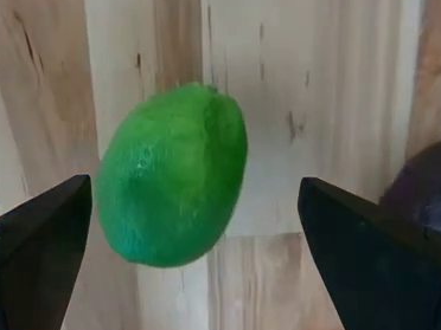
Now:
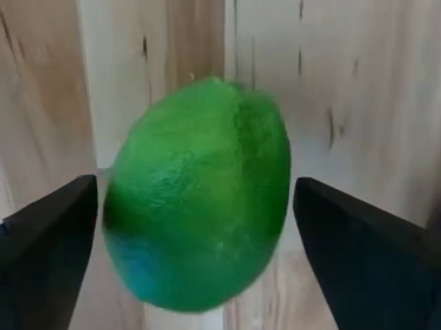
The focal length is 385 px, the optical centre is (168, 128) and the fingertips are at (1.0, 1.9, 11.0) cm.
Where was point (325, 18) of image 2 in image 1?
[282, 38]
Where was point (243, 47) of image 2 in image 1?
[217, 61]
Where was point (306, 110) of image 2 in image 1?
[270, 114]
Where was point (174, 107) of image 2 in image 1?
[162, 99]
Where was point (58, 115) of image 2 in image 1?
[68, 115]
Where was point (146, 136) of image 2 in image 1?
[135, 121]
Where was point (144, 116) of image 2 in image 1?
[134, 108]
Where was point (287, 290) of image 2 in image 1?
[263, 271]
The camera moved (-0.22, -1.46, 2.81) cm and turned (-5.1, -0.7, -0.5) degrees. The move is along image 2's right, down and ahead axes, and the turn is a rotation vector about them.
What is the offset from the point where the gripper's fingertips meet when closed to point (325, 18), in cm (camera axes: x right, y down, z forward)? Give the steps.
Match in image 1: (282, 38)
Lens distortion: small
Corrected for the turn = (282, 38) rotated by (5.1, 0.7, 0.5) degrees = (291, 2)
Disparity in x = 291 - 325 = -34 px
Pixels from centre = 291 - 168 = 123 px
Depth = (focal length * move right - pixels from centre * move ahead) / disparity = (385 * (-0.22) - 123 * 2.81) / (-34) = (-84.7 - 345.63) / (-34) = -430.33 / (-34) = 12.7 cm
Right of the camera = (x - centre x) * depth / focal length = (325 - 168) * 12.7 / 385 = 5.2 cm
Down from the camera = (y - centre y) * depth / focal length = (18 - 128) * 12.7 / 385 = -3.6 cm
Offset = (right, down, depth) - fingertips = (5.2, -3.6, 12.7) - (1.0, 1.9, 11.0) = (4.2, -5.5, 1.7) cm
Between the fingers? no
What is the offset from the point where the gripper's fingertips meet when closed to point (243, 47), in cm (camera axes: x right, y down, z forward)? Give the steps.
Match in image 1: (217, 61)
Lens distortion: small
Corrected for the turn = (217, 61) rotated by (5.1, 0.7, 0.5) degrees = (224, 25)
Disparity in y = 25 - 47 = -22 px
Pixels from centre = 25 - 128 = -103 px
Depth = (focal length * move down - pixels from centre * move ahead) / disparity = (385 * (-1.46) - (-103) * 2.81) / (-22) = (-562.1 - (-289.43)) / (-22) = -272.67 / (-22) = 12.4 cm
Right of the camera = (x - centre x) * depth / focal length = (243 - 168) * 12.4 / 385 = 2.4 cm
Down from the camera = (y - centre y) * depth / focal length = (47 - 128) * 12.4 / 385 = -2.6 cm
Offset = (right, down, depth) - fingertips = (2.4, -2.6, 12.4) - (1.0, 1.9, 11.0) = (1.4, -4.5, 1.4) cm
Between the fingers? no
